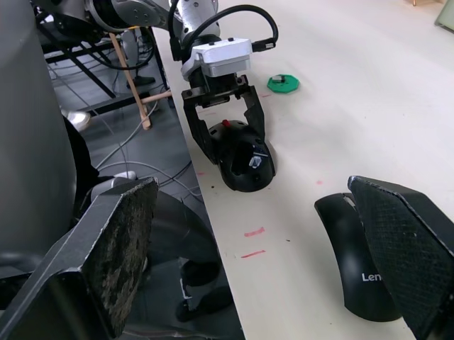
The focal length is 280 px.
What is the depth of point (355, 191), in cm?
9.5
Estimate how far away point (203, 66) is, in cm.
26.9
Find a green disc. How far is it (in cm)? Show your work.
Position in the image: (281, 83)
Endpoints: (267, 83), (299, 83)
Size in pixels = 299 − 267 = 32 px
Real size ≈ 4.6 cm
Distance = focal length × real size / size in pixels = 280 × 4.6 / 32 = 40.2 cm
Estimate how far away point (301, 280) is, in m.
0.23
